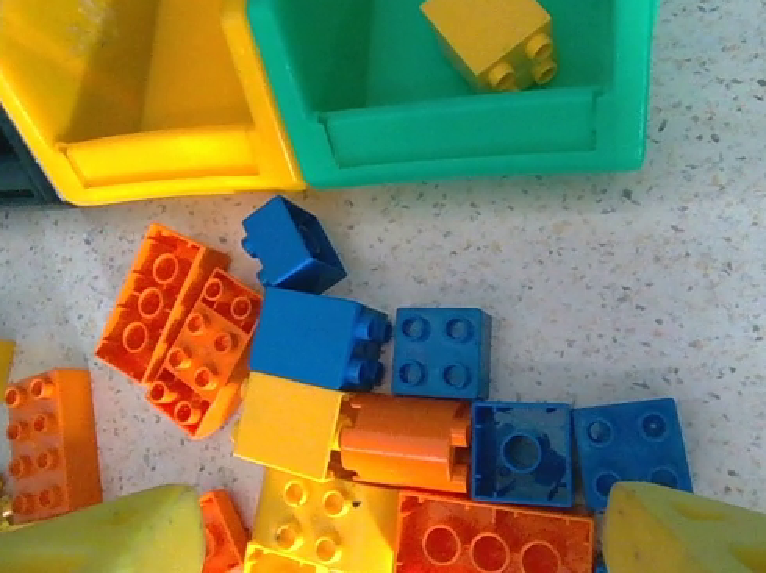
1. In image pixels, stepping by dx = x of the blue brick @ [521, 442] minus x of the orange brick @ [174, 266] moves you which way, left or right?
right
2. After swapping the orange lego @ [52, 419] with the orange brick @ [174, 266], is the orange brick @ [174, 266] on the right or left side of the orange lego @ [52, 419], as seen by the camera?
left
3. If a scanner bar swept this photo starting at its right side, which would it pass over sooner, the blue brick @ [521, 442] or the orange lego @ [52, 419]?
the blue brick
